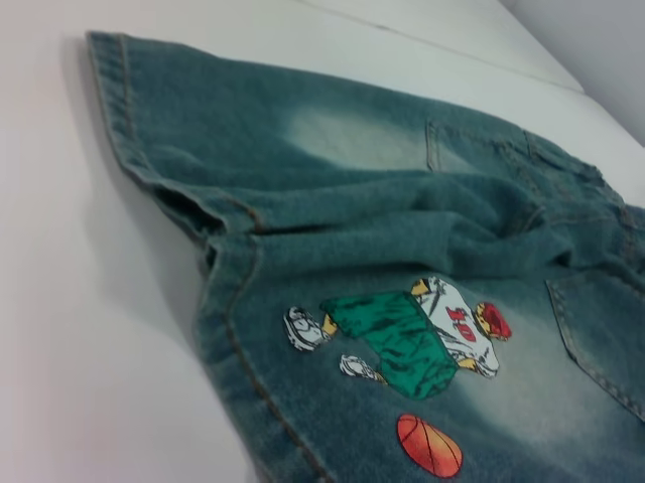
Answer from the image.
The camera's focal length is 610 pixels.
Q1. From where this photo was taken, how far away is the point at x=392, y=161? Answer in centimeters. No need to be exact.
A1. roughly 43cm

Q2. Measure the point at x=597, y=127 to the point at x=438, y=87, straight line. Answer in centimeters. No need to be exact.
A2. roughly 34cm

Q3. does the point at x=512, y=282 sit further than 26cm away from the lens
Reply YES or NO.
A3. YES

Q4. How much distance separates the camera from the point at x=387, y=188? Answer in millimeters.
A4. roughly 308mm

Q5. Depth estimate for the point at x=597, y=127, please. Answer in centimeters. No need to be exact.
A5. roughly 82cm

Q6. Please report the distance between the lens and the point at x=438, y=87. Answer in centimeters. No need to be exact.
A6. roughly 59cm

